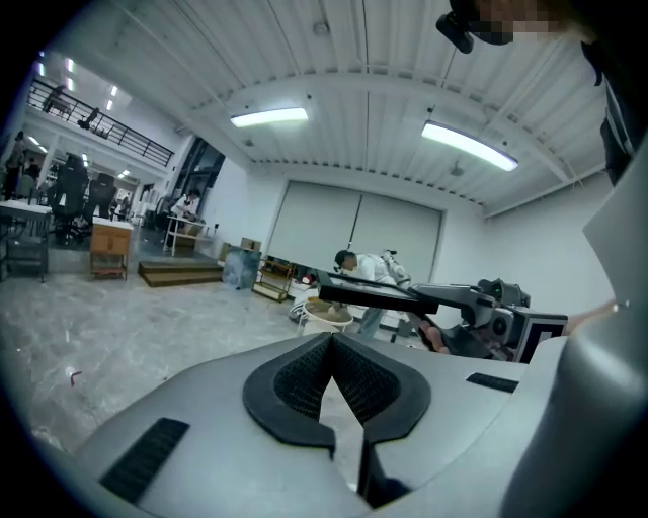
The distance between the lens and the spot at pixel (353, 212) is 10 feet.
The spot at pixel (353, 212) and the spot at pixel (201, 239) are 12 feet apart.
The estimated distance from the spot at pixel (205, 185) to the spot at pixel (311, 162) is 13 feet.
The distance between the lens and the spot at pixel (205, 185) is 13 feet.
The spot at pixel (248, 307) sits 7 feet from the camera.
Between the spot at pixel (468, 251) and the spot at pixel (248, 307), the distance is 14 feet.
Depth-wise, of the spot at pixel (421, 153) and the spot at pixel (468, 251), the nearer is the spot at pixel (421, 153).
